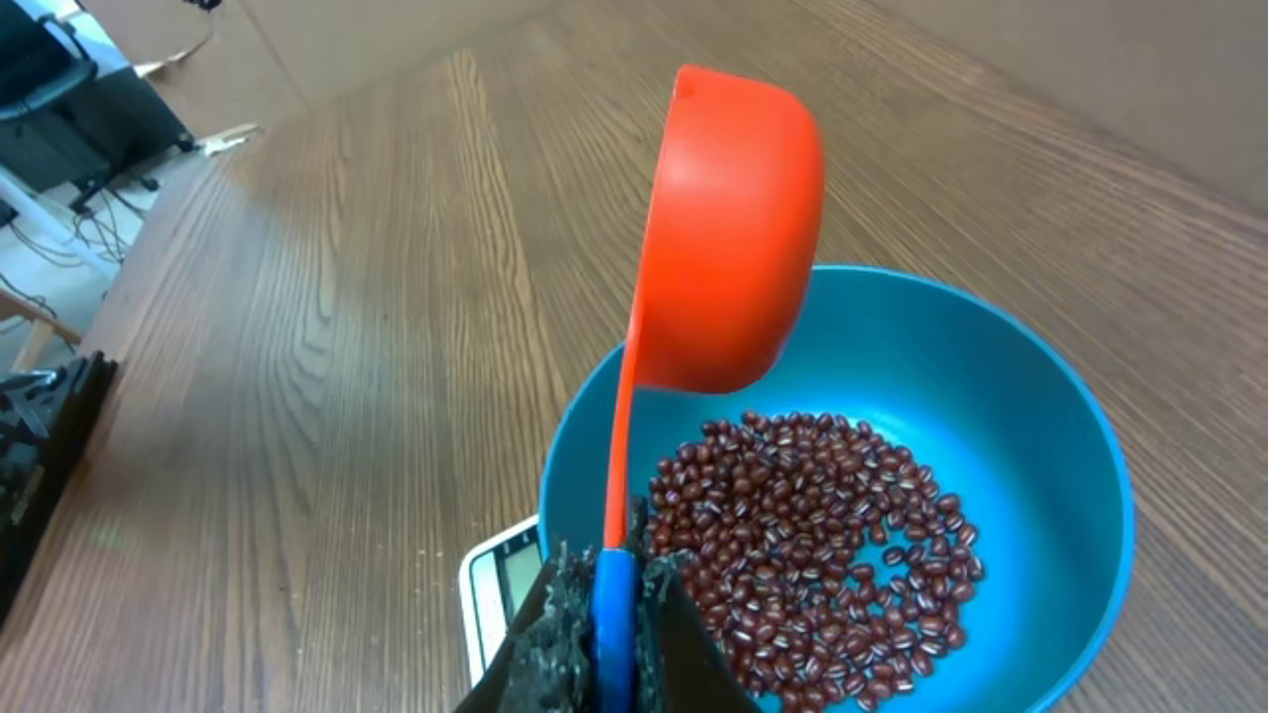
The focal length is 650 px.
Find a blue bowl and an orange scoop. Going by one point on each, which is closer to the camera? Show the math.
Blue bowl: at (1031, 414), depth ≈ 20.4 cm
Orange scoop: at (738, 226), depth ≈ 10.4 cm
Depths: 10.4 < 20.4
Closer: orange scoop
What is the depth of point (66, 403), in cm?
48.4
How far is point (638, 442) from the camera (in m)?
0.27
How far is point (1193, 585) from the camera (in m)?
0.23
